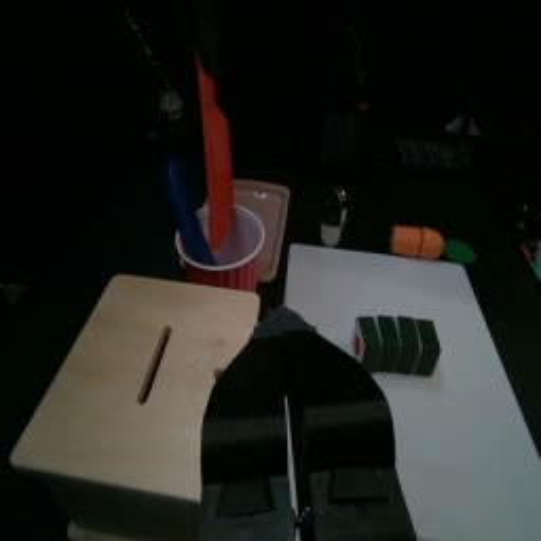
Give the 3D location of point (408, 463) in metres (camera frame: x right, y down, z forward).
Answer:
(0.132, 0.140, 0.313)

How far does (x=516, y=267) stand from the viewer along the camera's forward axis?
19.96 inches

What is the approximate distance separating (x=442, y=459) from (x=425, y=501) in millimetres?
42

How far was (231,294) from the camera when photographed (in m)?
0.285

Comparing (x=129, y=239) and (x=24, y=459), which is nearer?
(x=24, y=459)

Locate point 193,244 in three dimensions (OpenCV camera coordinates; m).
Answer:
(-0.086, -0.023, 0.357)

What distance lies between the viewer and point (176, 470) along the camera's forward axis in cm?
19.4

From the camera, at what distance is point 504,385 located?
370 millimetres

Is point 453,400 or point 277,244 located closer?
point 453,400

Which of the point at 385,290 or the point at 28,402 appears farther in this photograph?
the point at 385,290

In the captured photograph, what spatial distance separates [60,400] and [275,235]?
0.363 m

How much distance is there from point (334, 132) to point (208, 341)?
50.8 centimetres

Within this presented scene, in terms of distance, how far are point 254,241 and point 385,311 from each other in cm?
19.4

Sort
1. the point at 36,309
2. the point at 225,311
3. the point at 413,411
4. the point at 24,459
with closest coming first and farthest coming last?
the point at 24,459
the point at 225,311
the point at 413,411
the point at 36,309

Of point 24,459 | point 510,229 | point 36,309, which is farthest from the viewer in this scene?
point 510,229

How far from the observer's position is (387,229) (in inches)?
22.38

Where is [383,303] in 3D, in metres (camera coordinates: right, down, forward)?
(0.154, 0.033, 0.451)

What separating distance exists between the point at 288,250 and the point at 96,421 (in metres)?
0.354

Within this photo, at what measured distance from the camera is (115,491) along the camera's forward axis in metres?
0.195

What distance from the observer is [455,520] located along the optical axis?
28.1 cm

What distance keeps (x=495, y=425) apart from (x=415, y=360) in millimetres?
92

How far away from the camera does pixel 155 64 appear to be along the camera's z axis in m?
0.791

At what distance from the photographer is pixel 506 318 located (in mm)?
441
